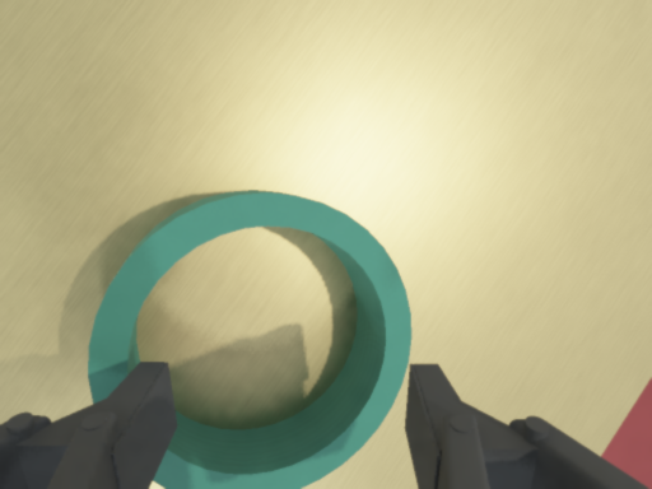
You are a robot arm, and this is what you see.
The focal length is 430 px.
Between the spot at (204,117) and the spot at (616,102), the one closer to the camera is the spot at (204,117).
As the crow flies, the spot at (616,102) to the spot at (274,131) is 6 inches.
Relative to the camera, the spot at (343,85) sits at a depth of 6 inches.
The spot at (204,117) lies at a distance from the spot at (343,85) of about 2 inches.
The camera sees the spot at (364,254) at a depth of 5 inches.
From the camera's viewpoint, the closer of the spot at (275,485) and the spot at (558,198) is the spot at (275,485).
